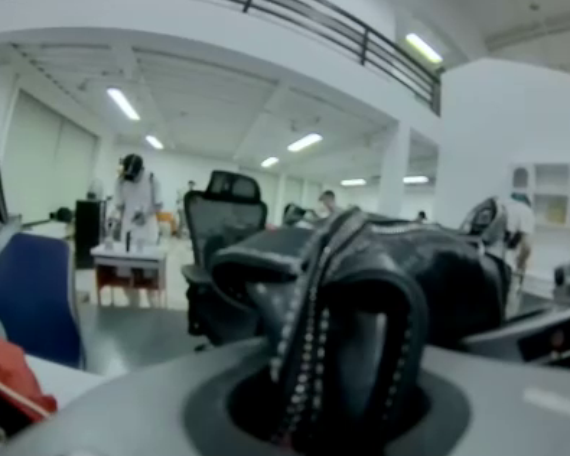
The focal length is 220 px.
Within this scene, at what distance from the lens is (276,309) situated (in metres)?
0.079

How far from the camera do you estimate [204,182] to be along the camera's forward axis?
15.569 feet

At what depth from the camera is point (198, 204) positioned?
3.572 feet

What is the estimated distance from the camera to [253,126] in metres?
3.647

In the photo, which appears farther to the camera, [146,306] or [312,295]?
[146,306]

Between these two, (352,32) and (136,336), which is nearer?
(136,336)

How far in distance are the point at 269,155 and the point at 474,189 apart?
13.268 ft

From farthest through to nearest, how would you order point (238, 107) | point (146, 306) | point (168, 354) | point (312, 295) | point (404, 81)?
1. point (238, 107)
2. point (404, 81)
3. point (146, 306)
4. point (168, 354)
5. point (312, 295)

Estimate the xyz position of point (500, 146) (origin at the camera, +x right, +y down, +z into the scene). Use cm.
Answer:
(253.0, -99.0, 175.2)

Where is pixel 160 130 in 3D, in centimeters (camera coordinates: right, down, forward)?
(-253.8, -192.3, 395.5)

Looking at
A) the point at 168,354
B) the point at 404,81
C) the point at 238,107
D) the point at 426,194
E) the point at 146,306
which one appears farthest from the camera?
the point at 426,194

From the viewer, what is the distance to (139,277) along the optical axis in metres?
1.790

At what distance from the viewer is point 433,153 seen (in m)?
2.876

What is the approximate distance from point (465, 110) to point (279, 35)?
2.596 meters

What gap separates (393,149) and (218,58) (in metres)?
2.174

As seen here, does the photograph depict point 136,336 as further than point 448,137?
No

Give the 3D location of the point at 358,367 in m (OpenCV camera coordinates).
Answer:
(0.026, 0.052, 0.069)

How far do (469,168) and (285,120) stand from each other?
2.802m

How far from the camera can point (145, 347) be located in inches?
49.32

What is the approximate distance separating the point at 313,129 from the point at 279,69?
1.781 m

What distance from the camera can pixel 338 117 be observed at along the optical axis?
2.978 metres

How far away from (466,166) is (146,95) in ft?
15.164

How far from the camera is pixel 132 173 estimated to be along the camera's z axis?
63.48 inches
